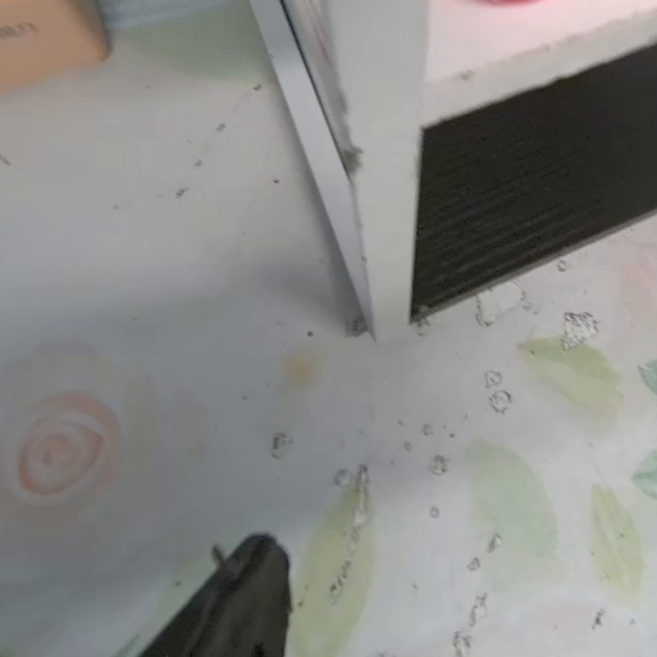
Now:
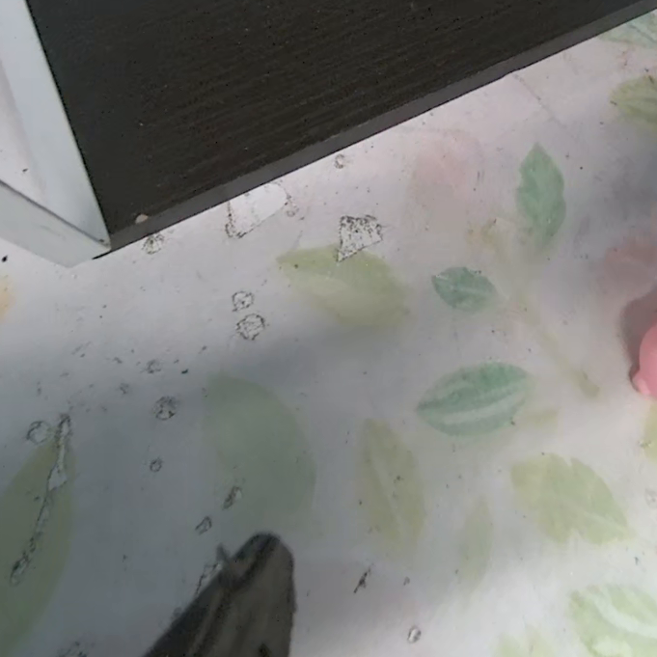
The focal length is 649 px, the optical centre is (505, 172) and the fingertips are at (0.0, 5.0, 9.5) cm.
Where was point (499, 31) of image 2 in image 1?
out of view
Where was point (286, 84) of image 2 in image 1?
[525, 202]
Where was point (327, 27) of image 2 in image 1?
[555, 155]
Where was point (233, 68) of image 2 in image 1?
[485, 187]
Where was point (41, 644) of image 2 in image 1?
[355, 654]
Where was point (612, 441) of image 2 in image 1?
out of view
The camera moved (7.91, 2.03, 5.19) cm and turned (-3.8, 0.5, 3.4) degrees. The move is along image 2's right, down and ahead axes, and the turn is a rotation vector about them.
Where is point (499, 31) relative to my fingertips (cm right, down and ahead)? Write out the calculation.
Match in image 1: out of view, so can't triangulate
Depth by eye ≈ 23.2 cm
Right of the camera ≈ -0.2 cm
Down from the camera ≈ -4.7 cm
Offset = (right, down, depth) - fingertips = (-0.2, -4.7, 23.2) - (0.0, 5.0, 9.5) = (-0.2, -9.7, 13.7) cm
Between the fingers? no
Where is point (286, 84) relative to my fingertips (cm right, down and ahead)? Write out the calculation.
Match in image 1: (525, 202)
Lens distortion: small
With the camera's turn undone = (525, 202) rotated by (3.8, -0.5, -3.4) degrees = (520, 158)
Disparity in x = 520 - 286 = 234 px
Pixels from centre = 520 - 505 = 15 px
Depth = (focal length * move right - pixels from centre * move ahead) / disparity = (649 * 7.91 - 15 * 5.19) / 234 = (5133.59 - 77.85) / 234 = 5055.74 / 234 = 21.6 cm
Right of the camera = (x - centre x) * depth / focal length = (286 - 505) * 21.6 / 649 = -7.3 cm
Down from the camera = (y - centre y) * depth / focal length = (84 - 172) * 21.6 / 649 = -2.9 cm
Offset = (right, down, depth) - fingertips = (-7.3, -2.9, 21.6) - (0.0, 5.0, 9.5) = (-7.3, -7.9, 12.1) cm
Between the fingers? no
